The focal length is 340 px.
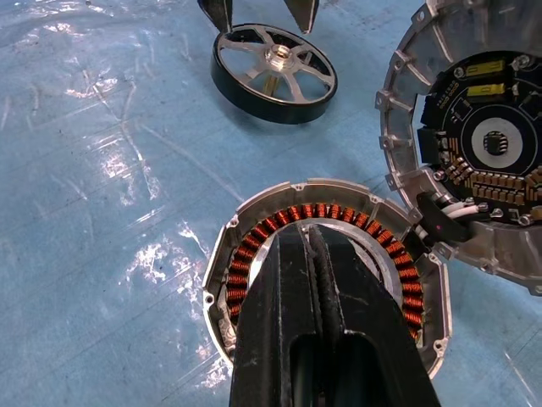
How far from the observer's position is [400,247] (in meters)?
0.14

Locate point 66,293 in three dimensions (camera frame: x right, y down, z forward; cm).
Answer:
(-9.5, 4.3, 15.9)

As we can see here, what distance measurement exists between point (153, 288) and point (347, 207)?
3.94 inches

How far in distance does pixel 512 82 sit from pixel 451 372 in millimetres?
115

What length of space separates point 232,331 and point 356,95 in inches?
7.35

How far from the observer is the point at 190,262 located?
0.17 meters

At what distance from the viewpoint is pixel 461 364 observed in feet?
0.46

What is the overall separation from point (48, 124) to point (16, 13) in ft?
0.53

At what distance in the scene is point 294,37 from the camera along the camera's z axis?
9.17 inches

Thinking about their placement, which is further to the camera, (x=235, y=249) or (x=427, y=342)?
(x=235, y=249)

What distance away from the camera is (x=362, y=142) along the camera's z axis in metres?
0.21

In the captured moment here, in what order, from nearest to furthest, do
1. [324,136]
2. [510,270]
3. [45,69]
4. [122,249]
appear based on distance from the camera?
[510,270] < [122,249] < [324,136] < [45,69]

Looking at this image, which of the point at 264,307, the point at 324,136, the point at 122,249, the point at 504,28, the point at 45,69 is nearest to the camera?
the point at 264,307

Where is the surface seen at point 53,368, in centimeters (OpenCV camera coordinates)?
(-9.0, 7.0, 14.0)

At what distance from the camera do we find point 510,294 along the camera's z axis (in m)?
0.16

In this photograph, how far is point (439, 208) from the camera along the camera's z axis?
0.13m

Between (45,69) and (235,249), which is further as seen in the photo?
(45,69)

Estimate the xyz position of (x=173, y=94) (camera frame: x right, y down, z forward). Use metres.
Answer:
(-0.067, -0.079, 0.243)

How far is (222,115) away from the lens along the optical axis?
9.05 inches

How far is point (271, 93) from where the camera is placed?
214 mm

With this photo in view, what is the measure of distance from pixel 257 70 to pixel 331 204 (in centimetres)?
10.8

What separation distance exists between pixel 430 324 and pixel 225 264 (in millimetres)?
85

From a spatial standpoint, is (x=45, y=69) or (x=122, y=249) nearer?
(x=122, y=249)
